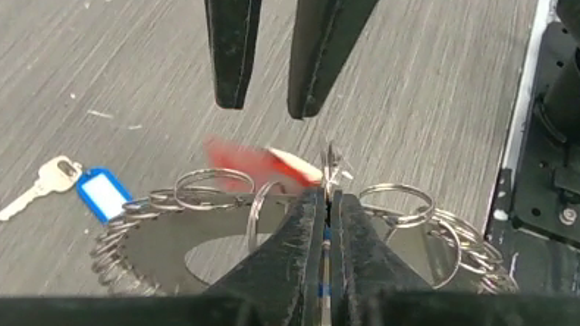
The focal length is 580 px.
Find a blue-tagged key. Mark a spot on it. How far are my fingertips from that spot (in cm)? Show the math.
Where the fingertips would meet: pixel (323, 201), depth ≈ 14.9 cm
Blue-tagged key: pixel (102, 191), depth ≈ 35.1 cm
Forward = object depth - fingertip depth = 35.1 - 14.9 = 20.2 cm
Right of the fingertips ≈ -13.8 cm
Down from the fingertips ≈ 1.7 cm
Distance = √(forward² + right² + down²) = √(20.2² + (-13.8)² + 1.7²) = 24.5 cm
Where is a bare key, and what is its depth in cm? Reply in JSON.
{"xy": [59, 174], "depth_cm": 35.7}
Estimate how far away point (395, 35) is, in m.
0.462
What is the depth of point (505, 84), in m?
0.448
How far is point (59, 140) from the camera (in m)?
0.372
